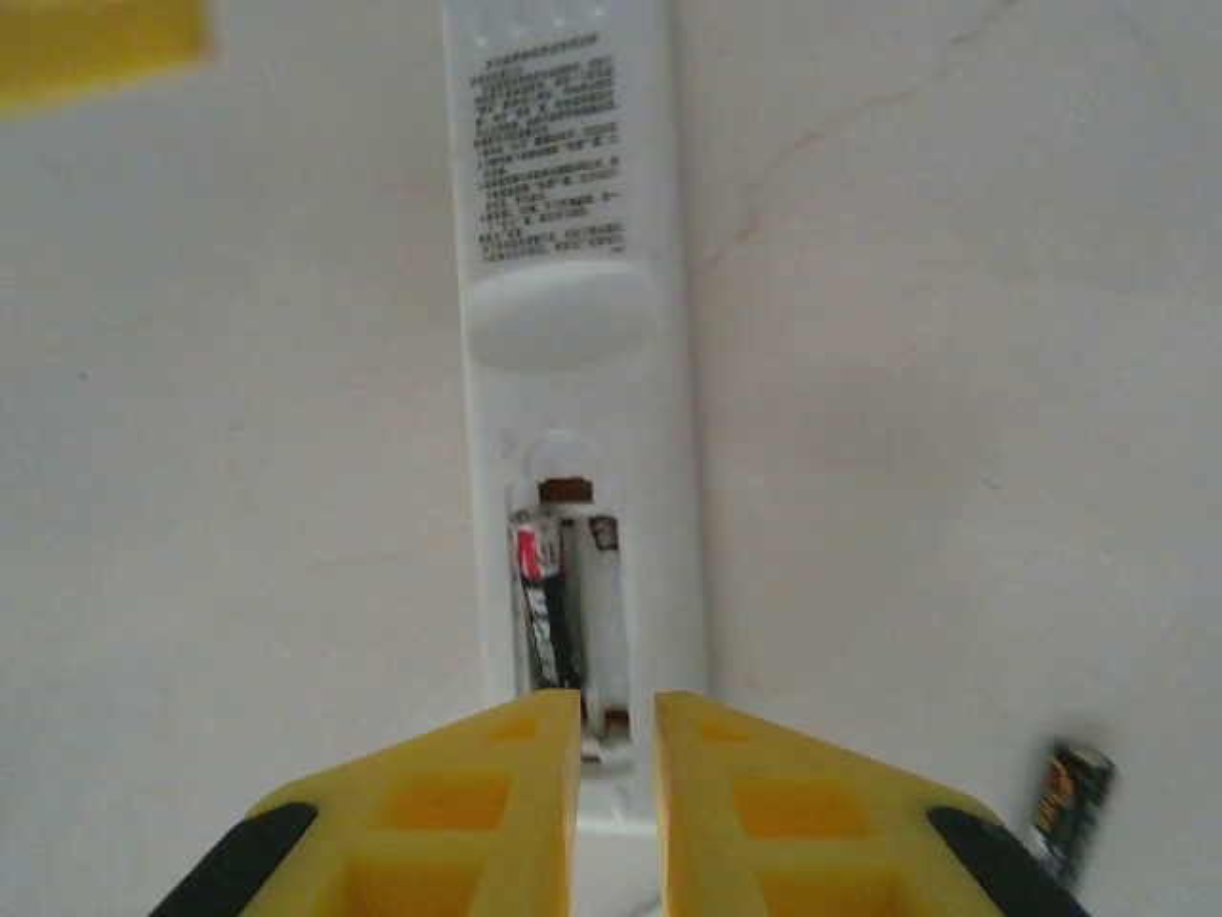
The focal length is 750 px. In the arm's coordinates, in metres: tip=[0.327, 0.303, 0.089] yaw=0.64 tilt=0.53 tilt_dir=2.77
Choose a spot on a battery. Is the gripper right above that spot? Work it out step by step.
Battery: at (1079, 778)
Spot straight below the gripper: (708, 616)
Offset right in the picture ≈ 0.069 m
Offset up in the picture ≈ -0.026 m
Picture right, in the arm's axes = (cos(yaw), sin(yaw)) = (cos(0.64), sin(0.64)) = (0.802, 0.597)
Picture up, in the arm's axes = (-sin(yaw), cos(yaw)) = (-0.597, 0.802)
Move = offset right × picture right + offset up × picture up = 0.069 × (0.802, 0.597) + (-0.026) × (-0.597, 0.802) = (0.071, 0.020) m
New position = tip + move = (0.327, 0.303) + (0.071, 0.020) = (0.398, 0.323) m
Distance to move = √(0.071² + 0.020²) = 0.074 m
Lined up (within 0.02 m)? 0.074 ≥ 0.02, so no
